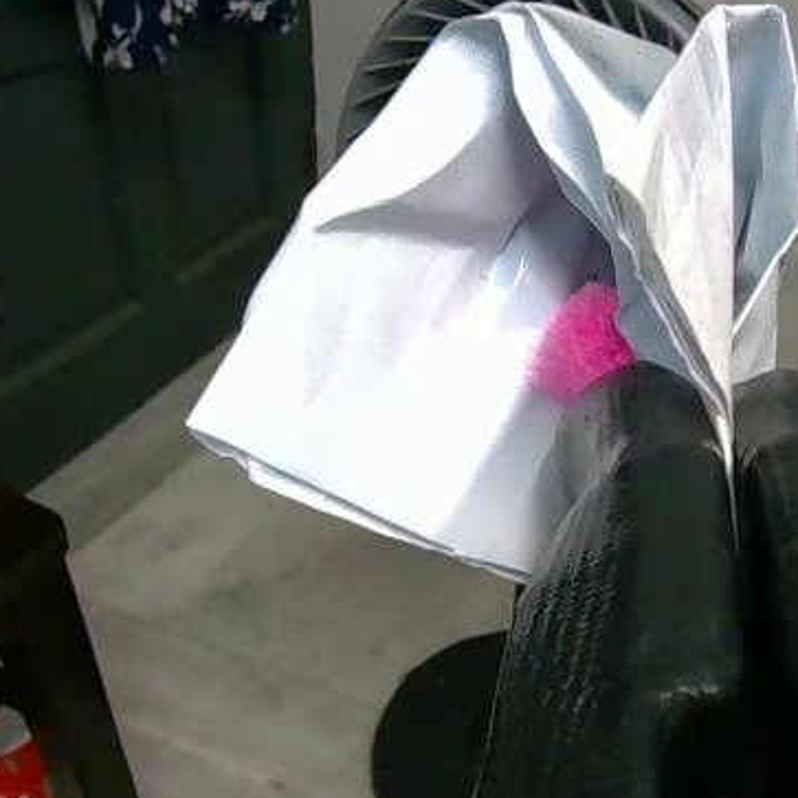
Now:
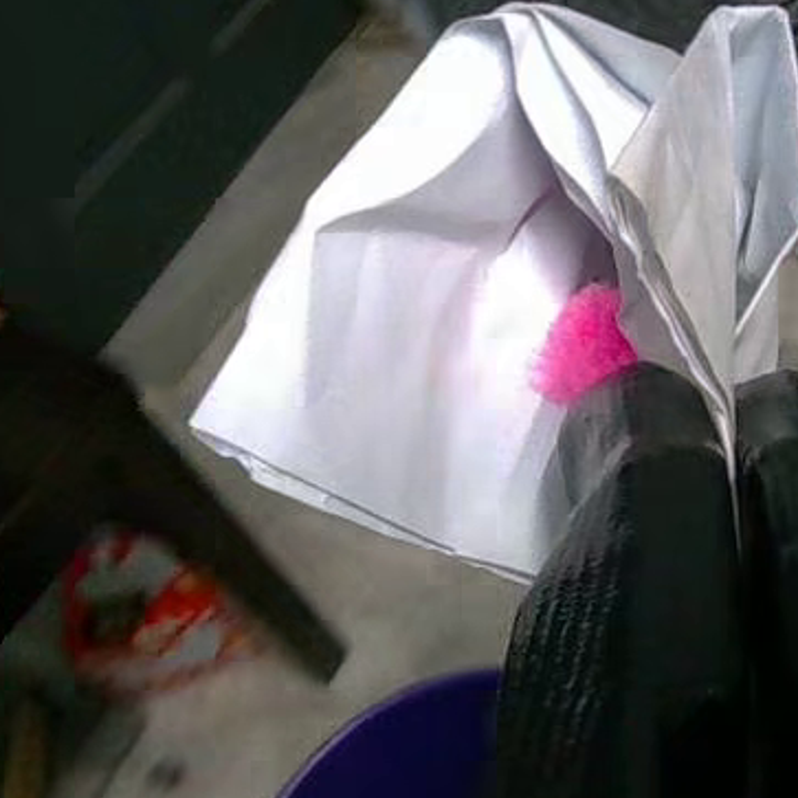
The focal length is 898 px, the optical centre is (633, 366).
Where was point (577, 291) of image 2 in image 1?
moved
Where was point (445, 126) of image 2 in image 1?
moved
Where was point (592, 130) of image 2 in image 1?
moved
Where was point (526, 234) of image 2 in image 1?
moved
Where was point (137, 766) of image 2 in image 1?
out of view
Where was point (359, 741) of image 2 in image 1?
out of view
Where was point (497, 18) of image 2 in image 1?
on the gripper
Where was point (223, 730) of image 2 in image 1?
out of view
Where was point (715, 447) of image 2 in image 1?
on the gripper
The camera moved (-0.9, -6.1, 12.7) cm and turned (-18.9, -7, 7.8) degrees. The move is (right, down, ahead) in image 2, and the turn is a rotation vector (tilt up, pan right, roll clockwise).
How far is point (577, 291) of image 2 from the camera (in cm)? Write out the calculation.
In image 1: it moved, so can't triangulate
Depth by eye ≈ 12.0 cm
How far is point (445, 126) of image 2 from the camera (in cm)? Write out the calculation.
In image 1: it moved, so can't triangulate
Depth by eye ≈ 11.6 cm
